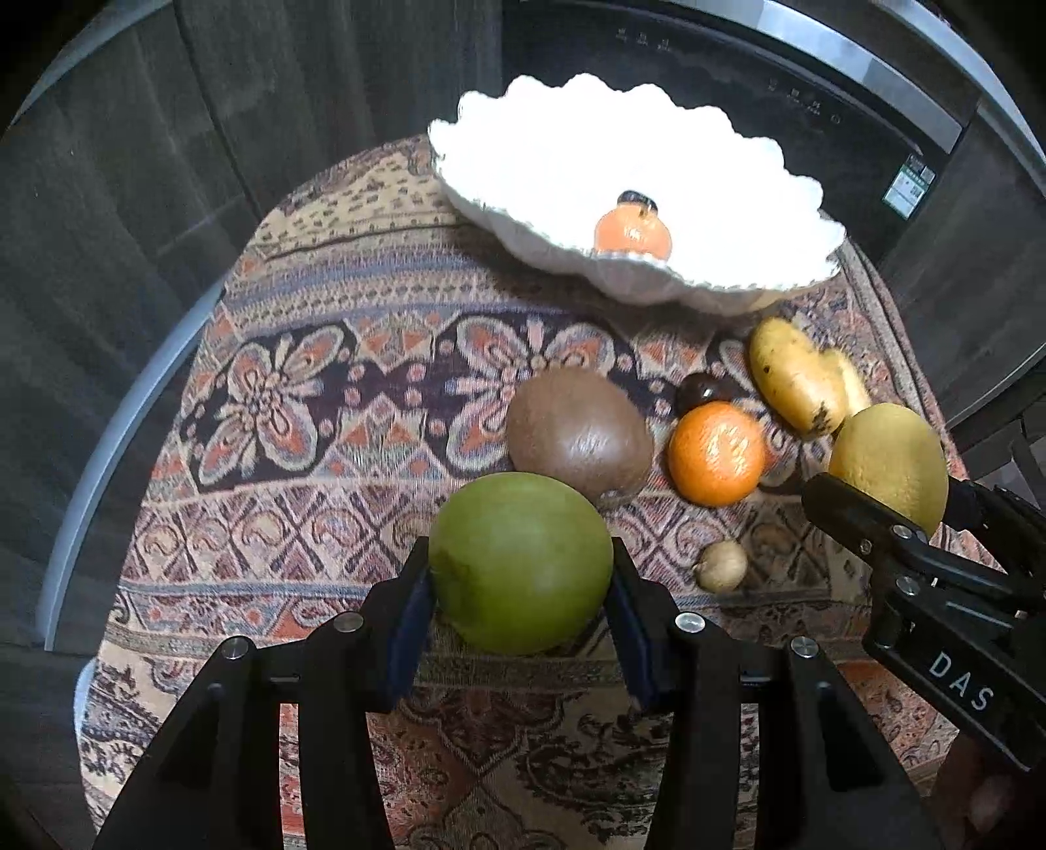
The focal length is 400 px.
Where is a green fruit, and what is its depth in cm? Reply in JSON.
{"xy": [521, 553], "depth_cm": 8.3}
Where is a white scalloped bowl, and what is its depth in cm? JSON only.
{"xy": [535, 163], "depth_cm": 25.3}
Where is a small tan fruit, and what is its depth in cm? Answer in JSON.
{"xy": [801, 385], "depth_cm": 16.7}
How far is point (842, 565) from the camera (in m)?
0.16
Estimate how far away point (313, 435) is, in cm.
18.2
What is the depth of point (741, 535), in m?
0.17
